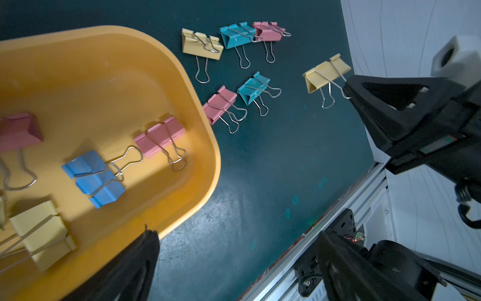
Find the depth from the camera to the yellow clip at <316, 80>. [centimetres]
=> 19.5cm
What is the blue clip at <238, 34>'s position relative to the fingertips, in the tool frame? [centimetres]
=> left: 0.0cm, up: 11.2cm, forward: 21.7cm
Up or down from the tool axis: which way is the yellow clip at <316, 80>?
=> up
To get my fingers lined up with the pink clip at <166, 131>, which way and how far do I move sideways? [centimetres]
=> left: 8.2cm
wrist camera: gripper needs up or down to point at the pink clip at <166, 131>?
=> up
